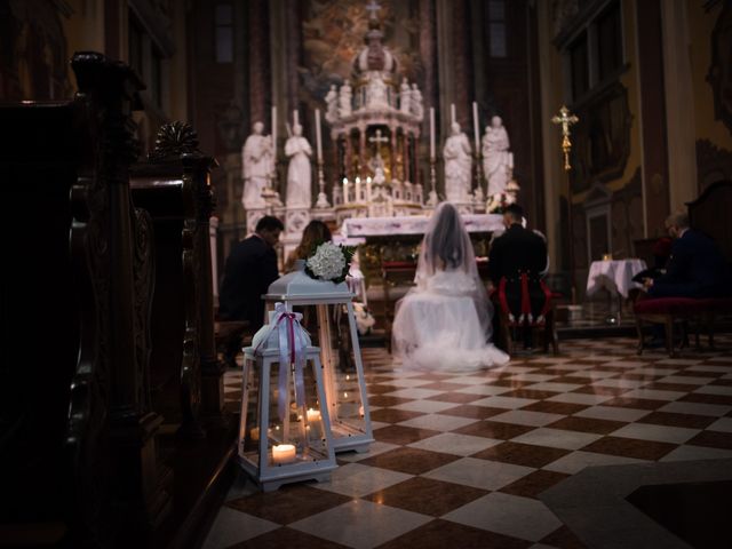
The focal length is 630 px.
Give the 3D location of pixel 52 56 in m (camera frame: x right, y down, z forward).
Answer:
(-4.14, -2.87, 8.35)

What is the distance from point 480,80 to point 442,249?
11.3 meters

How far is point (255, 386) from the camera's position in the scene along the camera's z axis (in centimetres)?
474

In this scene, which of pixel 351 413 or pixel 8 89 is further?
pixel 8 89

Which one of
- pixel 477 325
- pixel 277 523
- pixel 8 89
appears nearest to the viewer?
pixel 277 523

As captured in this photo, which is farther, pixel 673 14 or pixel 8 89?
pixel 673 14

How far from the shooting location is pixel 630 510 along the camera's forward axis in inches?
84.7

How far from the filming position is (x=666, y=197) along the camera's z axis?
10.9 m

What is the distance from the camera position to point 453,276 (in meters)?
5.94

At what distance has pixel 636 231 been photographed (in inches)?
465

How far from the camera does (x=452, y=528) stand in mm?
2088

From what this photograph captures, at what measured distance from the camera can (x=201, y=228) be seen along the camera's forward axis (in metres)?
3.22

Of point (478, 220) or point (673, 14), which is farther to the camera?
point (673, 14)

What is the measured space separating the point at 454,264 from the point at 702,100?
6473 mm

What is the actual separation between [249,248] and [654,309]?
3850 millimetres

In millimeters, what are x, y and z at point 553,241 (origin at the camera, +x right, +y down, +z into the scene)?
(4638, -809, 15719)

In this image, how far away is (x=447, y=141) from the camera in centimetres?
1467

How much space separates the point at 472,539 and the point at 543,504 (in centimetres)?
39

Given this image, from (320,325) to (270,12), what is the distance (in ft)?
47.3

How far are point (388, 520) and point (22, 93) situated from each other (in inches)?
291

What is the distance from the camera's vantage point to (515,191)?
39.0 feet

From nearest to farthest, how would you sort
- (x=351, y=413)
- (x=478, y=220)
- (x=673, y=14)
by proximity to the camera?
(x=351, y=413) → (x=478, y=220) → (x=673, y=14)

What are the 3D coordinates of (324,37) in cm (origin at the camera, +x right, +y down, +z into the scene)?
(-106, -600, 1602)
